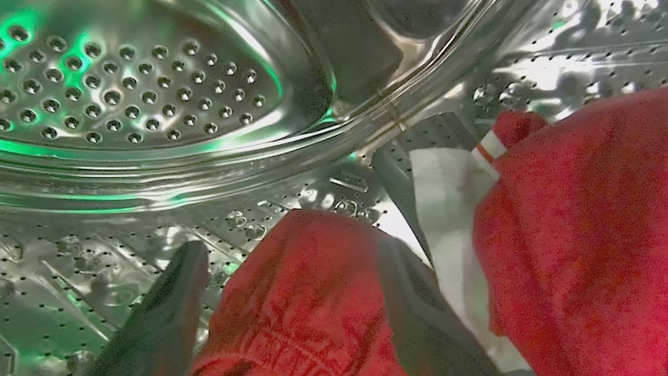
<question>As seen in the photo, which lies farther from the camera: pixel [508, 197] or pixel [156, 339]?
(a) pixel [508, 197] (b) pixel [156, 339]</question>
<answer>(a) pixel [508, 197]</answer>
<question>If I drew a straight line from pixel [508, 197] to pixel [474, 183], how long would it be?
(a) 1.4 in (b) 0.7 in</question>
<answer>(a) 1.4 in</answer>
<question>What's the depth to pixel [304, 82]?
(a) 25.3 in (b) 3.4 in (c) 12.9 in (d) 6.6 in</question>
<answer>(c) 12.9 in</answer>
